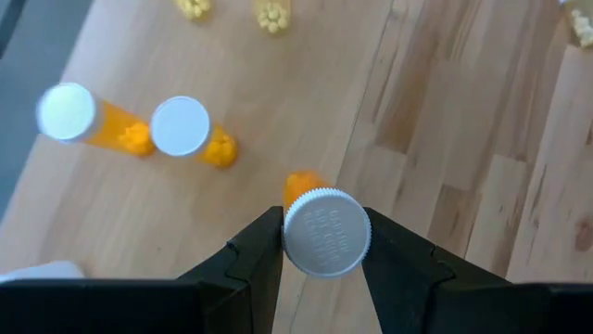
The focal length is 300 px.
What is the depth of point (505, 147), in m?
0.32
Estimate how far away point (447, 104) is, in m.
0.33
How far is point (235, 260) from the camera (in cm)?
6.6
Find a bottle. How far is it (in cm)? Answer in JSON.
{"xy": [79, 119], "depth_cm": 13.3}
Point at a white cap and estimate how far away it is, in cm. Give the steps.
Pixel: (180, 123)
Endpoints: (151, 126), (212, 126)
Size in pixels = 212 − 151 = 61 px
Physical size ≈ 2.7 cm
Distance from the camera = focal length × physical size ÷ size in pixels = 300 × 2.7 ÷ 61 = 13.3 cm
